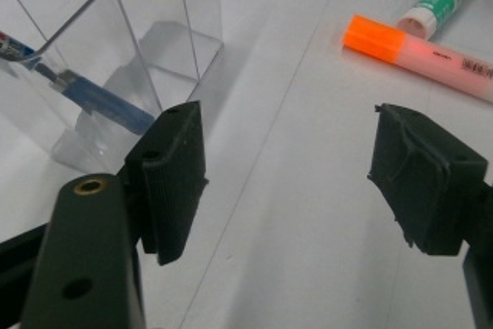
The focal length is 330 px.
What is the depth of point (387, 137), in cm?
10.6
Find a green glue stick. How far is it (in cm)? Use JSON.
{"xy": [426, 17], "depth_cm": 22.8}
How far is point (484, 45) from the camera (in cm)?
25.4
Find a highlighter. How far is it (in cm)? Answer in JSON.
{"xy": [487, 80], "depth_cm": 21.8}
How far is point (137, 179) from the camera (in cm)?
8.0
